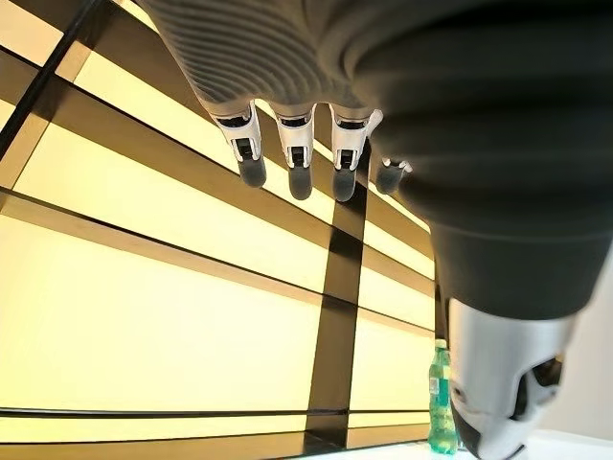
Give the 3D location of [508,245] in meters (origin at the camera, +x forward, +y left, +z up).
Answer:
(0.076, -0.049, 0.000)

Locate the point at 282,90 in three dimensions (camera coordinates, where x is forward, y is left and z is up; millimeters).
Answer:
(90, 9, 47)

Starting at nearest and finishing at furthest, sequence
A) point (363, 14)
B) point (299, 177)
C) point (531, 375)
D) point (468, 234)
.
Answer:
point (363, 14) → point (468, 234) → point (531, 375) → point (299, 177)

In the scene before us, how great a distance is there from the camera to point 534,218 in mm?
67

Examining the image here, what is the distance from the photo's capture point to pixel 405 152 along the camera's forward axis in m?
0.07

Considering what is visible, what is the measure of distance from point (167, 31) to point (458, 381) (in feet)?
0.52

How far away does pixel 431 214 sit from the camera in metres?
0.08

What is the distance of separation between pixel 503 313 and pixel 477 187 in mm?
47

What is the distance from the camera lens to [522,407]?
12.1 cm

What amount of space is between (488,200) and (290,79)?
0.199 feet

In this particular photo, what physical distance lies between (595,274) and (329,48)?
0.09m

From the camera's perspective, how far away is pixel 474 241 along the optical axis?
0.08 m

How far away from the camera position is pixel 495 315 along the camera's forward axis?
3.78 inches

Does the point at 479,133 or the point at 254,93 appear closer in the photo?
the point at 479,133

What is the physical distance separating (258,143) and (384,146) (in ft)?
0.31

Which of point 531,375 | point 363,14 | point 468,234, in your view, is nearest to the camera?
point 363,14

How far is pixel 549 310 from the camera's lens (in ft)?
0.29

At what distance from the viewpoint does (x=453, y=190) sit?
7.3 centimetres

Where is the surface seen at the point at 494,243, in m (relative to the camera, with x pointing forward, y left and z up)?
(0.078, -0.047, 0.001)

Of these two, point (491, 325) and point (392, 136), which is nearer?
point (392, 136)

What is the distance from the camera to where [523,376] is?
0.367 feet

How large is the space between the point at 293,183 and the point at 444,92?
0.443ft

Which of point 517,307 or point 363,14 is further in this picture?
point 517,307
